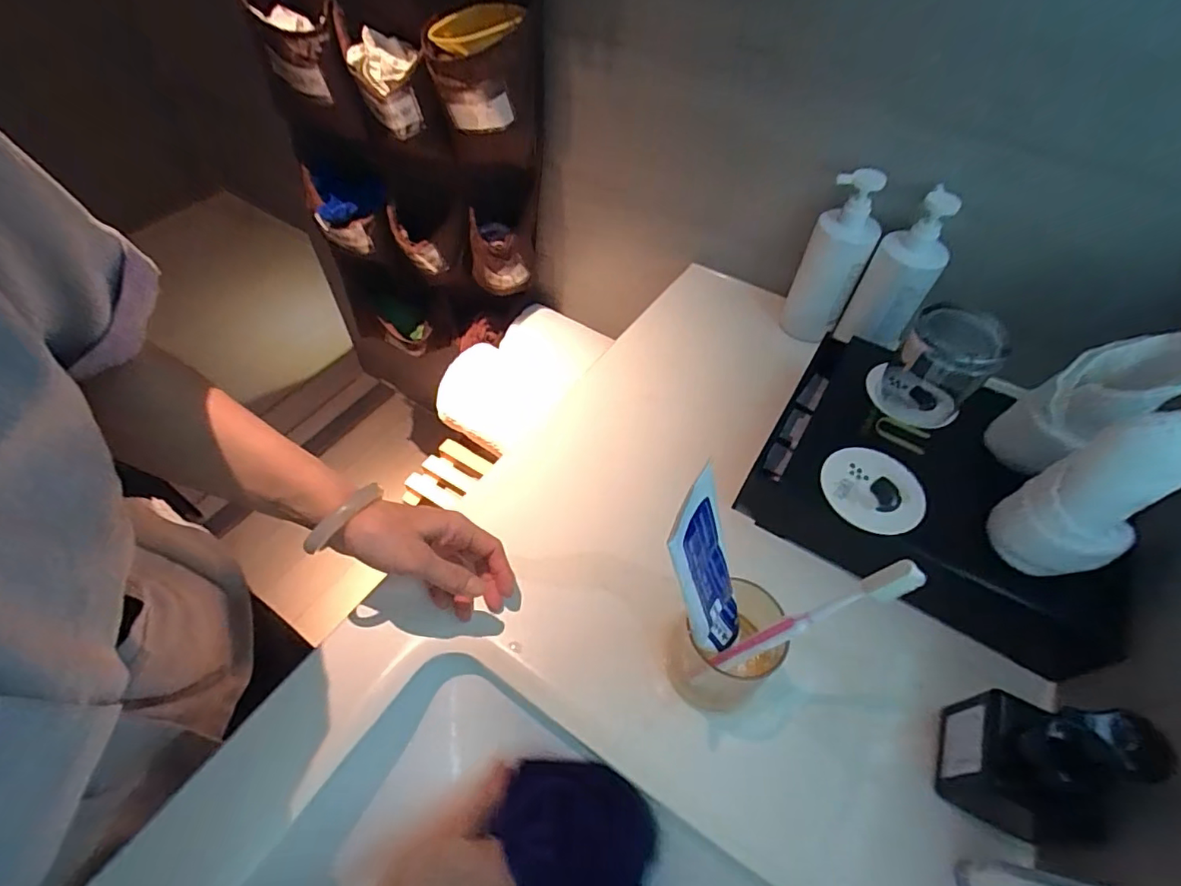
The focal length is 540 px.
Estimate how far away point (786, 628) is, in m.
0.35
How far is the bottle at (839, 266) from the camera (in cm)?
60.0
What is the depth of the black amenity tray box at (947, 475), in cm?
49.3
